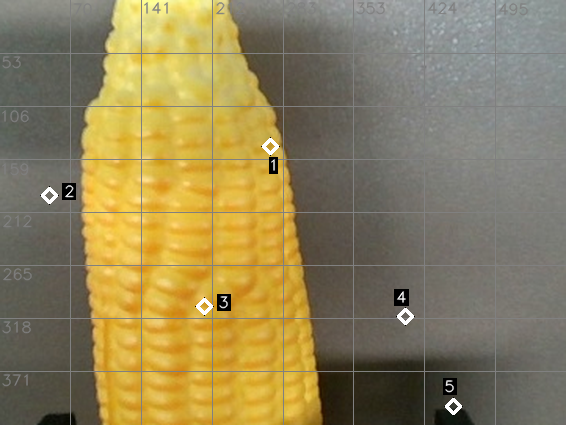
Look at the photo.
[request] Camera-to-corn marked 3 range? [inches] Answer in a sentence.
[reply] The corn marked 3 has a depth from the camera of 4.4 inches.
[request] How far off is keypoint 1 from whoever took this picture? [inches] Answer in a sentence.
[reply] The estimated depth of keypoint 1 from the camera is 4.5 inches.
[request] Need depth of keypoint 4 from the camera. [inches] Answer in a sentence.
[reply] The z-distance from the camera to keypoint 4 is 6.1 inches.
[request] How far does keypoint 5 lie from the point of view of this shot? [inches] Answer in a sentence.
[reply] Keypoint 5 has a depth from the camera of 6.3 inches.
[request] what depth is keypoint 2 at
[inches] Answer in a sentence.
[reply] From the viewpoint of this photo, keypoint 2 is 5.8 inches away.
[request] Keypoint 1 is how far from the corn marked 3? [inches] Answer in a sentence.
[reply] The actual distance between the corn marked 3 and keypoint 1 is close to 1.3 inches.
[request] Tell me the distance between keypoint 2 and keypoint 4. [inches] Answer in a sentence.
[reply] The real-world distance between keypoint 2 and keypoint 4 is approximately 3.7 inches.
